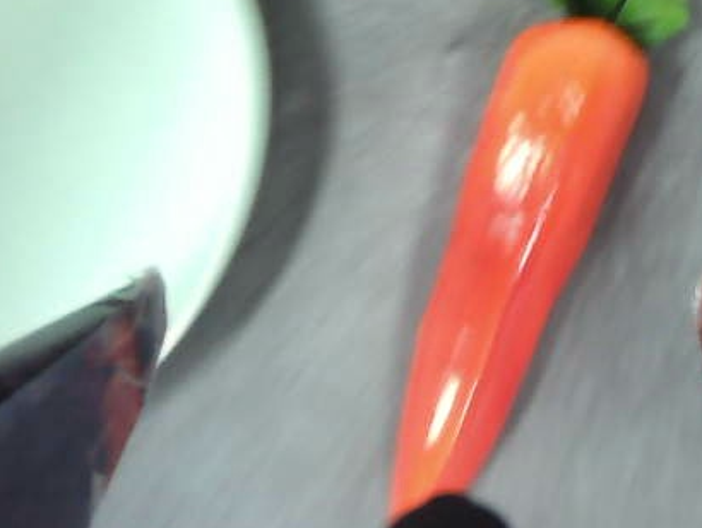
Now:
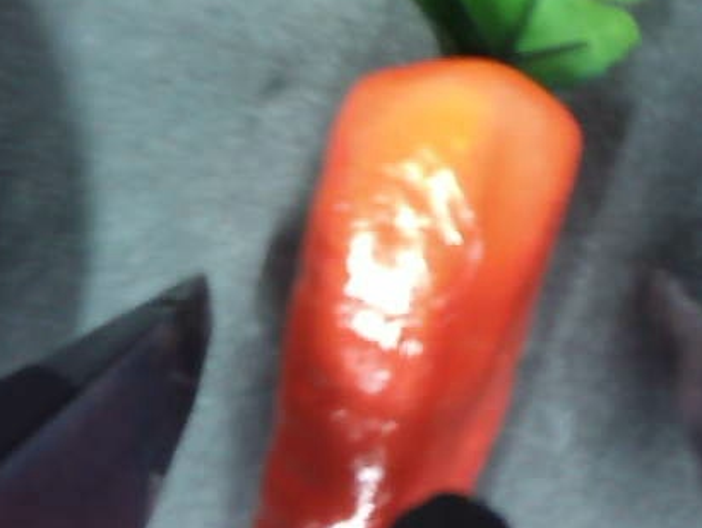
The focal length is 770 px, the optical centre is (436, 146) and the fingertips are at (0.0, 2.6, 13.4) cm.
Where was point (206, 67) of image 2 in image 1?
[412, 29]
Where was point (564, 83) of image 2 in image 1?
[642, 42]
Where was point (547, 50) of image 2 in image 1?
[633, 23]
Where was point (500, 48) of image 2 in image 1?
[607, 17]
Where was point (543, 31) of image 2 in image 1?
[632, 11]
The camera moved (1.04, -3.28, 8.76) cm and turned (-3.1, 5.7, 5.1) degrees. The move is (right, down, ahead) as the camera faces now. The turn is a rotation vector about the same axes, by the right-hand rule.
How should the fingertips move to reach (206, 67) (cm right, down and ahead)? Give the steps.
Same point in image 1: (412, 29)
Lens distortion: small
Corrected for the turn = (412, 29) rotated by (3.1, -5.7, -5.1) degrees = (322, -9)
Disparity in x = 322 − 206 = 116 px
Pixels from centre = 322 − 436 = -114 px
Depth = (focal length × move right − pixels from centre × move ahead) / disparity = (770 × 1.04 − (-114) × 8.76) / 116 = (800.8 − (-998.64)) / 116 = 1799.44 / 116 = 15.5 cm
Right of the camera = (x − centre x) × depth / focal length = (206 − 436) × 15.5 / 770 = -4.6 cm
Down from the camera = (y − centre y) × depth / focal length = (67 − 146) × 15.5 / 770 = -1.6 cm
From the fingertips = (right, down, depth) − fingertips = (-4.6, -1.6, 15.5) − (0.0, 2.6, 13.4) = (-4.6, -4.2, 2.1) cm
Is that point where the fingertips would close? no
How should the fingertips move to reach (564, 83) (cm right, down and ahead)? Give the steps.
Same point in image 1: (642, 42)
Lens distortion: small
Corrected for the turn = (642, 42) rotated by (3.1, -5.7, -5.1) degrees = (552, -13)
Disparity in y = -13 − 83 = -96 px
Pixels from centre = -13 − 146 = -159 px
Depth = (focal length × move down − pixels from centre × move ahead) / disparity = (770 × (-3.28) − (-159) × 8.76) / (-96) = (-2525.6 − (-1392.84)) / (-96) = -1132.76 / (-96) = 11.8 cm
Right of the camera = (x − centre x) × depth / focal length = (564 − 436) × 11.8 / 770 = 2.0 cm
Down from the camera = (y − centre y) × depth / focal length = (83 − 146) × 11.8 / 770 = -1.0 cm
From the fingertips = (right, down, depth) − fingertips = (2.0, -1.0, 11.8) − (0.0, 2.6, 13.4) = (2.0, -3.6, -1.6) cm
Is that point where the fingertips would close? no
